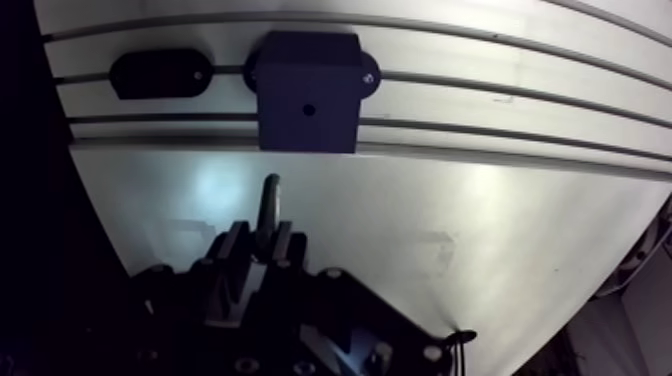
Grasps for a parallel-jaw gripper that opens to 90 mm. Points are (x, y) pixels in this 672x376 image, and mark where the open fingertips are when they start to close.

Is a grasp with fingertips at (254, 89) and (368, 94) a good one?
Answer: Yes

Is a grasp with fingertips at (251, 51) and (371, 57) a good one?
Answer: Yes

